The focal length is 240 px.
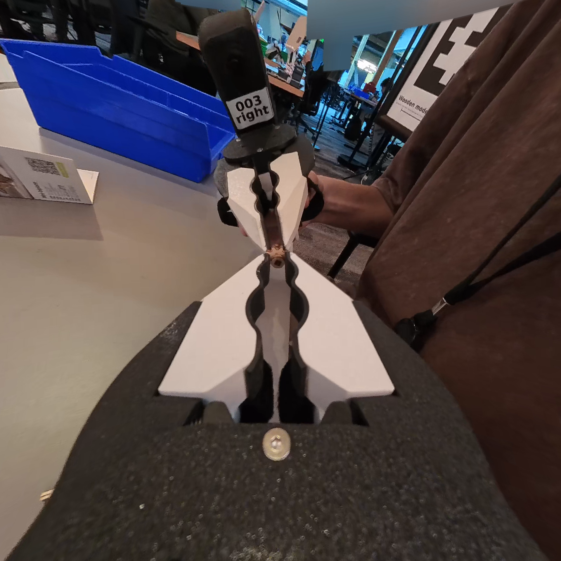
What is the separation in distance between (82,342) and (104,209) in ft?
0.641

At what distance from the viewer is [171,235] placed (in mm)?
315

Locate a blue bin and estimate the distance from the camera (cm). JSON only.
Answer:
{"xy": [107, 107], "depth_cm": 35.4}

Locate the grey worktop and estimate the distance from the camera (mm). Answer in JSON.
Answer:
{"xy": [90, 288], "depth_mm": 226}

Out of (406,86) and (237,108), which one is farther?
(406,86)

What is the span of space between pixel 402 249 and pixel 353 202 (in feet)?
0.410

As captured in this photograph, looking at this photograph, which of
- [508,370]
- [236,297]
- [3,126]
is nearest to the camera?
[236,297]

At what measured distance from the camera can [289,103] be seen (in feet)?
5.356

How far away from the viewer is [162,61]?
1.768 metres

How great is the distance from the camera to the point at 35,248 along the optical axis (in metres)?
0.235

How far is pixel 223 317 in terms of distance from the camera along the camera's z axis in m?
0.088

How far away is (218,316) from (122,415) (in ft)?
0.129

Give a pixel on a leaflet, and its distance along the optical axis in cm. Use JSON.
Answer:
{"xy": [45, 178], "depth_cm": 24.9}

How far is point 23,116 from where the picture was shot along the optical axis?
1.291 feet

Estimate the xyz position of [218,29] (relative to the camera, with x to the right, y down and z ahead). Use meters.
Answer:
(-0.044, -0.180, 0.169)

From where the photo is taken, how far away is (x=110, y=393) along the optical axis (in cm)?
6.3

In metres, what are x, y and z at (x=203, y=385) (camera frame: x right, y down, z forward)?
(-0.021, 0.029, 0.065)

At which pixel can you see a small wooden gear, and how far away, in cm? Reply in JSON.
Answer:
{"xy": [277, 254], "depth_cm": 14.8}

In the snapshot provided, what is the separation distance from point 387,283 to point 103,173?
17.26 inches

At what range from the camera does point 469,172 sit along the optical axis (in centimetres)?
22.6

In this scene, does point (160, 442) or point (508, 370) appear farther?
point (508, 370)
